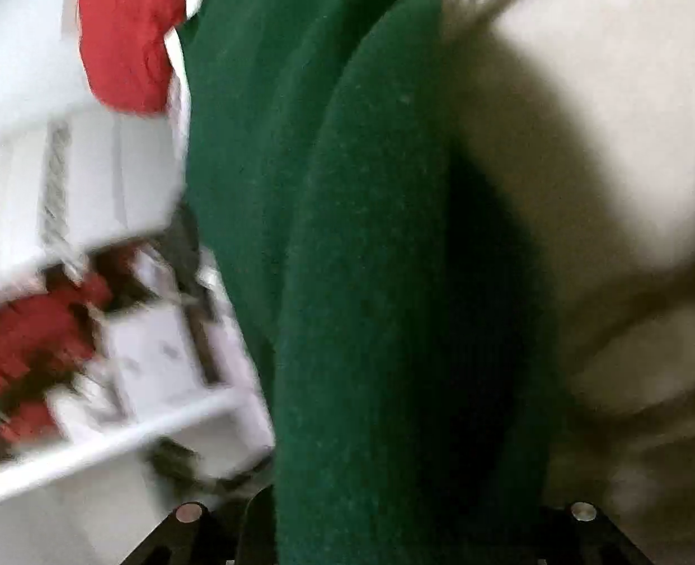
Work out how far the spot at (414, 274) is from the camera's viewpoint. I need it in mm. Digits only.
62
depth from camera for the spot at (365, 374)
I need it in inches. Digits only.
2.3
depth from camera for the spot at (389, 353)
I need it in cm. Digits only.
6.0
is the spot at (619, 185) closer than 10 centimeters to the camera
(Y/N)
Y.
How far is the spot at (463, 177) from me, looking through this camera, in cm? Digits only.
9.1
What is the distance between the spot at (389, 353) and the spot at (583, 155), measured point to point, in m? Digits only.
0.072
